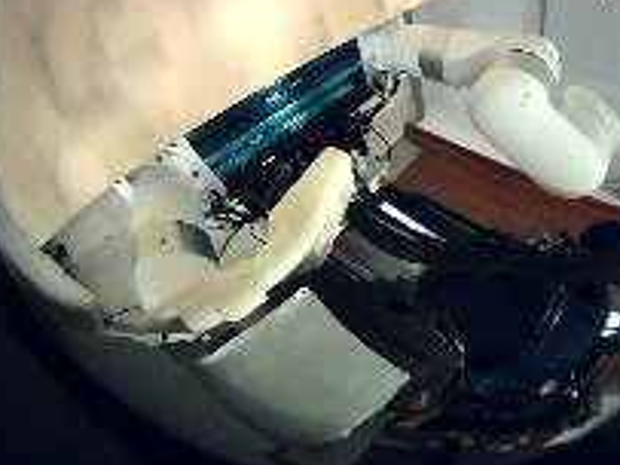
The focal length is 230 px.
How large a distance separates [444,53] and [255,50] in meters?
0.264

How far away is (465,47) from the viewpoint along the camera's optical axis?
18.7 cm

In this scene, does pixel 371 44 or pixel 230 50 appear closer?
pixel 230 50

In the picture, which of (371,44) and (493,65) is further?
(371,44)

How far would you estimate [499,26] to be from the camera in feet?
1.711

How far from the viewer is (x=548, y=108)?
134 mm

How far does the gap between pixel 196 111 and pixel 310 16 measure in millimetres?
187

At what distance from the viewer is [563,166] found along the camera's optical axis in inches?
5.92

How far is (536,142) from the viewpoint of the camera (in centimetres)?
15.6

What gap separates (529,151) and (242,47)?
340 millimetres

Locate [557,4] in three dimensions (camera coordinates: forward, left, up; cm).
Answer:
(24.7, -96.8, 66.8)

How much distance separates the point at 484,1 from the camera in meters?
0.460

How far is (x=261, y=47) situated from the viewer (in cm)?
21.8

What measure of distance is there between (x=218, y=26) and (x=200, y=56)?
40mm

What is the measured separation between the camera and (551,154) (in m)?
0.153

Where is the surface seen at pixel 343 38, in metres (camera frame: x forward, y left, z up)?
(0.246, -0.036, 0.261)

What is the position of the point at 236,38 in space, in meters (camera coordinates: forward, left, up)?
(0.199, 0.098, 0.193)

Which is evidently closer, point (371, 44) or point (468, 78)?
point (468, 78)

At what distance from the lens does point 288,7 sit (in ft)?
0.616

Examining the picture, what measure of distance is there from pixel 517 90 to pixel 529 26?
99.7 cm

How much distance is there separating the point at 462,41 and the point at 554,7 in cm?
88.9
